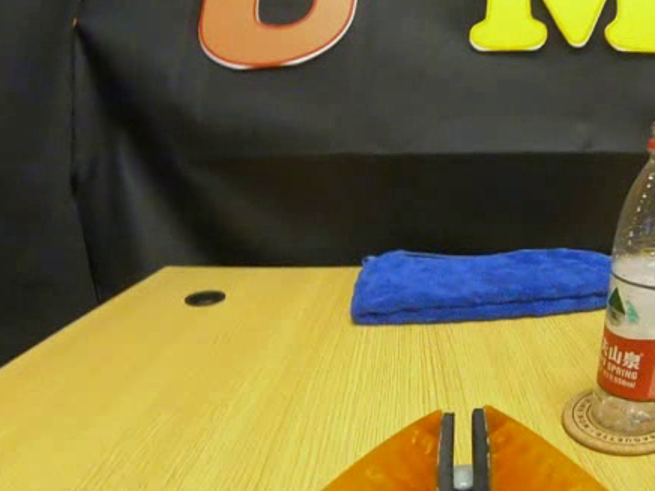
What's the depth to point (352,356)? Give it in cm. No need to be exact.
42
Which one's further back, point (259,42) or point (598,265)?
point (259,42)
Is the gap between the camera and point (604,38) smaller than 39 cm? Reply YES or NO.
NO
distance camera point (196,240)
Give it in cm. No need to be exact.
78
Could you check which is nearer to the camera, point (262,194) or point (395,343)?
point (395,343)
Distance, point (604,38) to point (598,265)? Give it in cm. No need to be exact.
37
